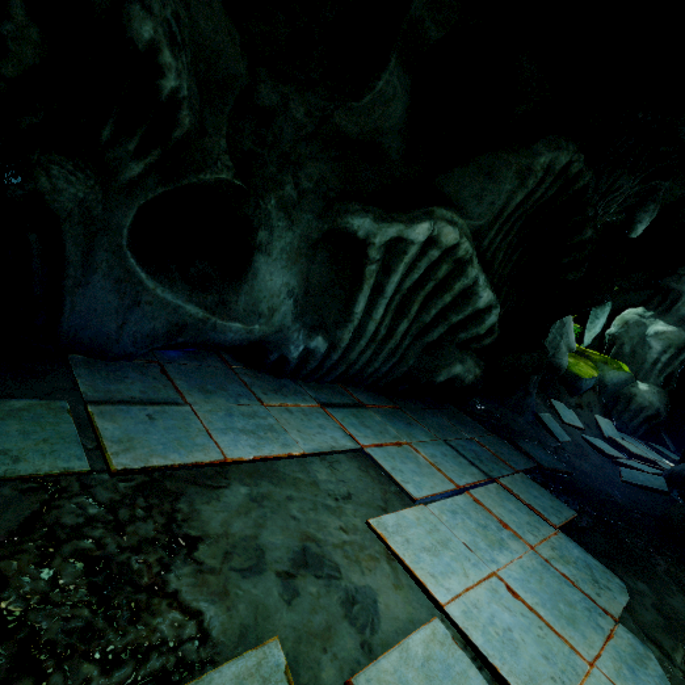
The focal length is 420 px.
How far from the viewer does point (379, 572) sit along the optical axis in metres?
2.86

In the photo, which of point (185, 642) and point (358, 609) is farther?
point (358, 609)

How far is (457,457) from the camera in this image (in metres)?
5.12

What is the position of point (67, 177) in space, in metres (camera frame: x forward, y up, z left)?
(3.14, 1.19, 1.99)

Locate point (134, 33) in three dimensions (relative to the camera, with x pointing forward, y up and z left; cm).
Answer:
(283, 201, 135)

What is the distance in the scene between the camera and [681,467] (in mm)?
8108

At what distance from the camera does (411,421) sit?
571 cm

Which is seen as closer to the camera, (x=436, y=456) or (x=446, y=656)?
(x=446, y=656)

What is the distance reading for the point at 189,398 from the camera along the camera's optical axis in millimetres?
3881

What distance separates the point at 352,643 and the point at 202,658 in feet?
2.69

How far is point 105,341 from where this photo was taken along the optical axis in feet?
12.5

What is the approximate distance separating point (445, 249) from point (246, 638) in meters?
4.00

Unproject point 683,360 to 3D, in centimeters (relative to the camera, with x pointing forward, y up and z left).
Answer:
(1183, -53, -984)

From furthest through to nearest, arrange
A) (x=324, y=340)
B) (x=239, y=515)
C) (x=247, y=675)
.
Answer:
(x=324, y=340), (x=239, y=515), (x=247, y=675)

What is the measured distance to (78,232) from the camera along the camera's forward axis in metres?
3.35

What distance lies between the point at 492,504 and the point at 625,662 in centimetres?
161

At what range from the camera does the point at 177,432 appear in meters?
3.30

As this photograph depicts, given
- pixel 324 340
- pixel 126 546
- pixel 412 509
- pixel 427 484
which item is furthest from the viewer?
pixel 324 340

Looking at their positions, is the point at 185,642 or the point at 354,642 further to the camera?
the point at 354,642

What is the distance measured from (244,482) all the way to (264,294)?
1.97 meters

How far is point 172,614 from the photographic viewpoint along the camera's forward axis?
80.1 inches

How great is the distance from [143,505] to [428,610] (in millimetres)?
1949

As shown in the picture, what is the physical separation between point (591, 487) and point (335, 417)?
4658 mm
